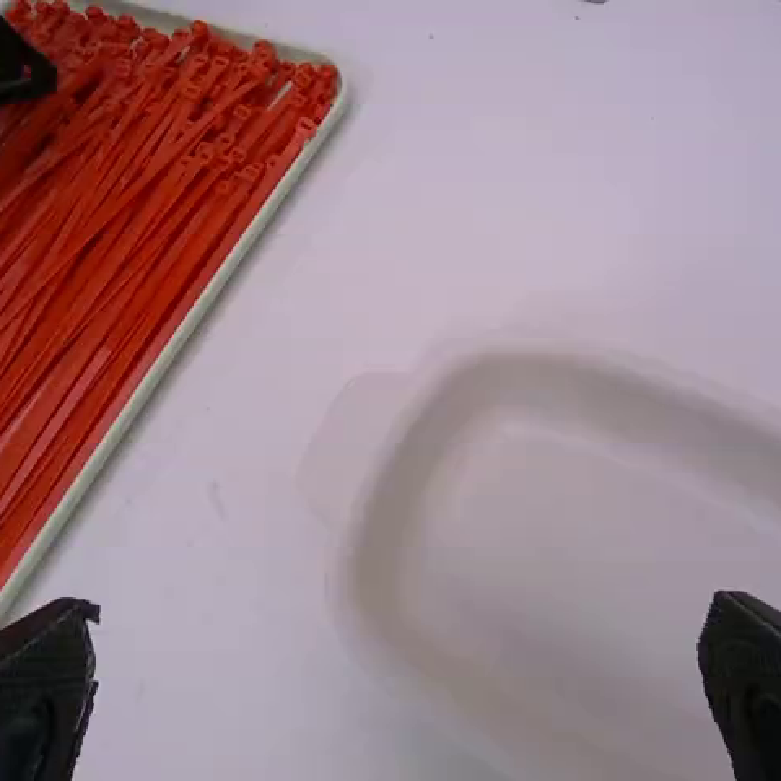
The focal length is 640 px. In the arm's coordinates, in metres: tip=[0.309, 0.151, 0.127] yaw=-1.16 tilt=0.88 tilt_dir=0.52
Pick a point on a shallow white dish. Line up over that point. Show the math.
Shallow white dish: pixel (412, 383)
Going straight down, the gripper lands at: (458, 663)
Gap right in the image ≈ -0.011 m
Gap up in the image ≈ 0.097 m
Image right, in the arm's axes = (cos(yaw), sin(yaw)) = (cos(-1.16), sin(-1.16)) = (0.399, -0.917)
Image up, in the arm's axes = (-sin(yaw), cos(yaw)) = (0.917, 0.399)
Move = gap right · image right + gap up · image up = -0.011 · (0.399, -0.917) + 0.097 · (0.917, 0.399) = (0.085, 0.049) m
New position = tip + move = (0.309, 0.151) + (0.085, 0.049) = (0.394, 0.200) m
Distance to move = √(0.085² + 0.049²) = 0.098 m
Lined up before moving (within 0.02 m)? 0.098 ≥ 0.02, so no
